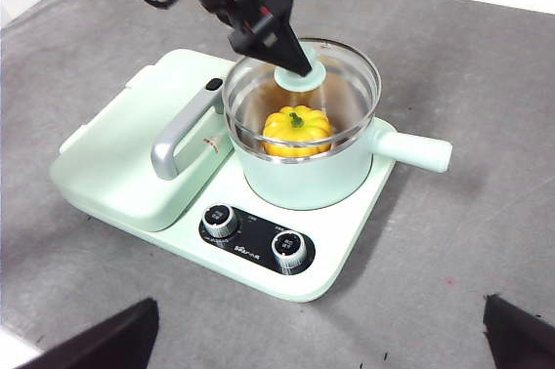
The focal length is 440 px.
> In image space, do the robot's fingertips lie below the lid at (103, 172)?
Yes.
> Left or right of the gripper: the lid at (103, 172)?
Left.
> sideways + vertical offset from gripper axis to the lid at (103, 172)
240 millimetres left; 71 millimetres down.
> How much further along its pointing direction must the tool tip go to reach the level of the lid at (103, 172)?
Roughly 366 millimetres.
